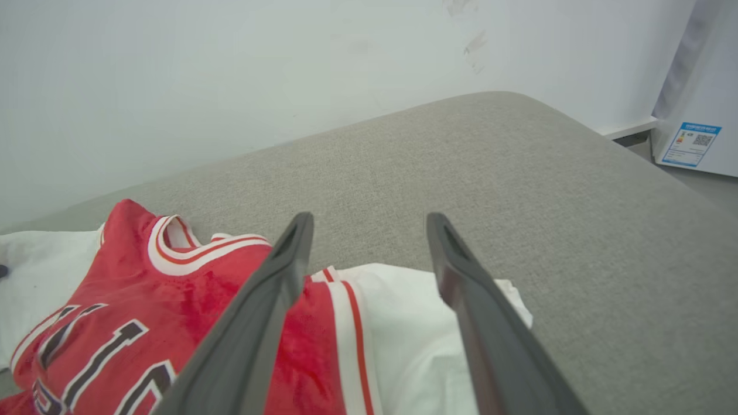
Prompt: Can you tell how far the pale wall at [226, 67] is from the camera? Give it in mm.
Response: About 485 millimeters from the camera.

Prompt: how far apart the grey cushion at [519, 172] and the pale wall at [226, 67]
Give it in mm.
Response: Around 491 millimeters, point to point.

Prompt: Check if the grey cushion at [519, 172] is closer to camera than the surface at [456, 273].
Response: no

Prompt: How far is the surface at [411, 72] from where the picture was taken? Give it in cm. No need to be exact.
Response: Roughly 55 centimeters from the viewpoint.

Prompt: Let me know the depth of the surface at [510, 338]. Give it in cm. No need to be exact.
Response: Estimated at 7 centimeters.

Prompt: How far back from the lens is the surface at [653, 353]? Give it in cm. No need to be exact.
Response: Approximately 14 centimeters.

